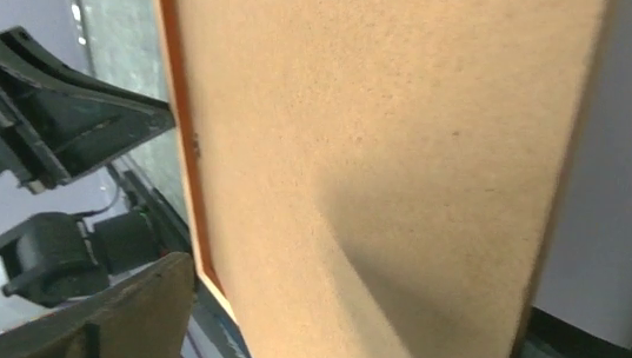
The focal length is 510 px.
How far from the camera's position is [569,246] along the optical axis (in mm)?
149

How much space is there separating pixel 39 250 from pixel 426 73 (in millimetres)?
498

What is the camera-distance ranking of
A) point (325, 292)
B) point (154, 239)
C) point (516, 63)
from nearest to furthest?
point (516, 63)
point (325, 292)
point (154, 239)

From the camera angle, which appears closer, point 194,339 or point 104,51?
point 104,51

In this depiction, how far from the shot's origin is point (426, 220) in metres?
0.101

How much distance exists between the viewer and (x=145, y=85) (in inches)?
18.79

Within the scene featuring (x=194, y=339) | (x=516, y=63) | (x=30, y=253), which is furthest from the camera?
(x=194, y=339)

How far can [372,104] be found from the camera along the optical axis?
0.112 metres

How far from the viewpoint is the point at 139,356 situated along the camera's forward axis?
0.359 feet

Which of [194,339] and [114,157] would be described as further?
[194,339]

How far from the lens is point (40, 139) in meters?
0.344

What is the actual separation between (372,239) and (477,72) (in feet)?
0.193

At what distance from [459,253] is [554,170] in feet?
0.096

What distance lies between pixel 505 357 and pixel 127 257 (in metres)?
0.507

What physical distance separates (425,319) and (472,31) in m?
0.062

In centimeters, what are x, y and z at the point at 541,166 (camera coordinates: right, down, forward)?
(3.2, -0.2, 7.0)

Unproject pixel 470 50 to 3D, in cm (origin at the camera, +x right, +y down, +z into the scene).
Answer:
(2.4, -2.0, 7.8)

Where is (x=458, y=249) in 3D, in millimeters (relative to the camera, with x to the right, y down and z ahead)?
(26, 13, 93)

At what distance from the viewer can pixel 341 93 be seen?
12.6 cm

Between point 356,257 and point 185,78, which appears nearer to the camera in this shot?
point 356,257

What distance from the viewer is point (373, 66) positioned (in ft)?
0.354

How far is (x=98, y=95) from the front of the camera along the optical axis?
1.133 feet

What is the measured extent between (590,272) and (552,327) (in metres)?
0.070
